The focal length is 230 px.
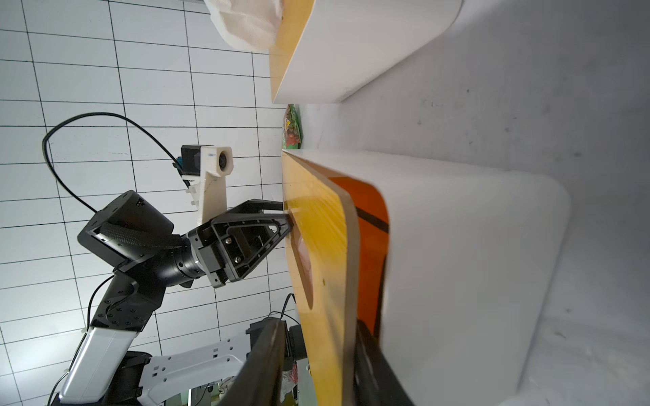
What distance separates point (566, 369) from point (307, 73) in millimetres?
244

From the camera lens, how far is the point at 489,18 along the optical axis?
0.126 metres

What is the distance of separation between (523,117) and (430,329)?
0.108m

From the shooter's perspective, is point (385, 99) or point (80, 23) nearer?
point (385, 99)

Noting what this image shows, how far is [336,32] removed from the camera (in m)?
0.145

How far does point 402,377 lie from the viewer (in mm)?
88

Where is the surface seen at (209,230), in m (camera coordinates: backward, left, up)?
(-0.243, 0.115, -0.027)

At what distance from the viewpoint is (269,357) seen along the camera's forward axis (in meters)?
0.071

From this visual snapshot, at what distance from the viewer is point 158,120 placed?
0.633 meters

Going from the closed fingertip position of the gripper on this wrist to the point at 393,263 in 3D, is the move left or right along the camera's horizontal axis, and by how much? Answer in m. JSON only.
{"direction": "right", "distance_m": 0.025}

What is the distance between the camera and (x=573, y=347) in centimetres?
10.1

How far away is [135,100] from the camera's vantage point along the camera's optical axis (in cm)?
61.1

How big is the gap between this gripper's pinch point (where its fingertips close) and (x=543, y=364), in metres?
0.115

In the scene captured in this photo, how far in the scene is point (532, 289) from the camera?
10.4cm

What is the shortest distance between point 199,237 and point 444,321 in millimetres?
231

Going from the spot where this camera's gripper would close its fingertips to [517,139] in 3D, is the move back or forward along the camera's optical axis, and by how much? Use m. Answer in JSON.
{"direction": "forward", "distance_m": 0.022}

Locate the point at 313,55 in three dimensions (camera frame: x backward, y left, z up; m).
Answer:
(-0.173, 0.002, 0.105)

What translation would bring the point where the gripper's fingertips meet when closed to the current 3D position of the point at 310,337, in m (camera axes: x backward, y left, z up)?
(-0.049, 0.005, -0.029)

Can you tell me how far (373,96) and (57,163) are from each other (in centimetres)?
79.4

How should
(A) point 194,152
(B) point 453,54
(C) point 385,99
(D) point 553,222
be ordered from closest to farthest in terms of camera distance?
1. (D) point 553,222
2. (B) point 453,54
3. (C) point 385,99
4. (A) point 194,152

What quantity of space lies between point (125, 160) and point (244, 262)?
0.606m

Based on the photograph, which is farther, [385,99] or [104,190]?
[104,190]

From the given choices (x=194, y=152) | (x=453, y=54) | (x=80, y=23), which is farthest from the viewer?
(x=80, y=23)

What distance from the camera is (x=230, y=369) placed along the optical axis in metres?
0.446

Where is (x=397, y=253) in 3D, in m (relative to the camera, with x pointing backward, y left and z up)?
(-0.076, -0.027, -0.016)

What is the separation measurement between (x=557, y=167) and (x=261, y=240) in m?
0.232

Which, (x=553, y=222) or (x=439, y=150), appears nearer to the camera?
(x=553, y=222)
